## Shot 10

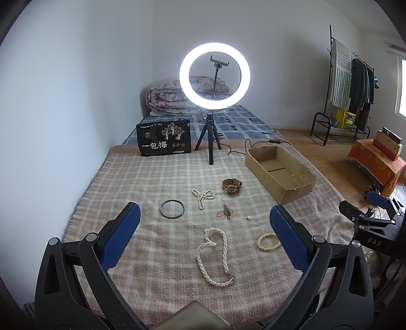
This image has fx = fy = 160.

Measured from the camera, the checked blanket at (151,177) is fifty-five centimetres away.
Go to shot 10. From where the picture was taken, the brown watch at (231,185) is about fifty-two centimetres away.
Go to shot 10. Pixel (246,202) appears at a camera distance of forty-five centimetres.
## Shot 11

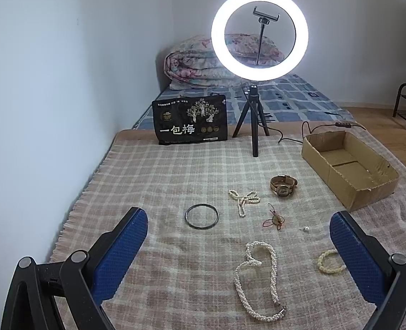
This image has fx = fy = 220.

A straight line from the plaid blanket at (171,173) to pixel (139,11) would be eighty-four centimetres long.
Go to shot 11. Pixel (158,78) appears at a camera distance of one hundred twenty-nine centimetres.
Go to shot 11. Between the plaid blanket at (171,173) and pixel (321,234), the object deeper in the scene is the plaid blanket at (171,173).
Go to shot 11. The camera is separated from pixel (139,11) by eighty-five centimetres.
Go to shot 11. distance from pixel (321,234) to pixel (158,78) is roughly one hundred twenty-five centimetres
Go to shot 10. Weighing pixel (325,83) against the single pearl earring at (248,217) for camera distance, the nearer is the single pearl earring at (248,217).
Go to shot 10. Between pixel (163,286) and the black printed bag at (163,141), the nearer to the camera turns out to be pixel (163,286).
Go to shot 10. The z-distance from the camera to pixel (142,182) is fifty-two centimetres.
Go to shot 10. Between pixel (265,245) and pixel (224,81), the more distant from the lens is pixel (224,81).
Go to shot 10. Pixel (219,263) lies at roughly twenty-nine centimetres from the camera.
